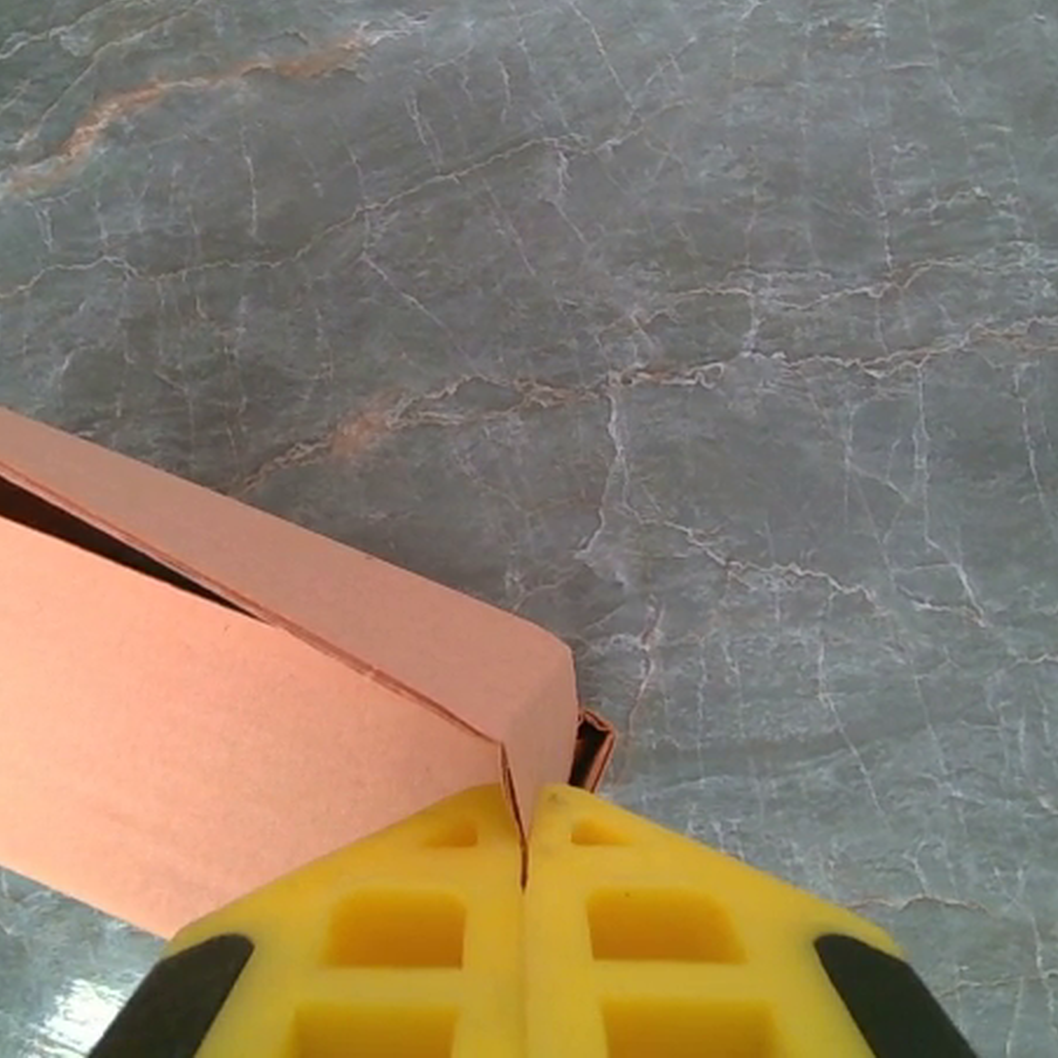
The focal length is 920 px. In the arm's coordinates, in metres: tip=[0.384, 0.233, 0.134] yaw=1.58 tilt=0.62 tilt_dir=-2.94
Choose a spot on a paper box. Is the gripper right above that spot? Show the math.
Paper box: pixel (90, 670)
Spot straight below the gripper: (600, 722)
Gap right in the picture ≈ -0.051 m
Gap up in the picture ≈ 0.015 m
Picture right, in the arm's axes = (cos(yaw), sin(yaw)) = (cos(1.58), sin(1.58)) = (-0.009, 1.000)
Picture up, in the arm's axes = (-sin(yaw), cos(yaw)) = (-1.000, -0.009)
Move = gap right × picture right + gap up × picture up = -0.051 × (-0.009, 1.000) + 0.015 × (-1.000, -0.009) = (-0.015, -0.051) m
Goal = tip + move = (0.384, 0.233) + (-0.015, -0.051) = (0.369, 0.182) m
Distance to move = √((-0.015)² + (-0.051)²) = 0.053 m
Lined up (within 0.02 m)? 0.053 ≥ 0.02, so no
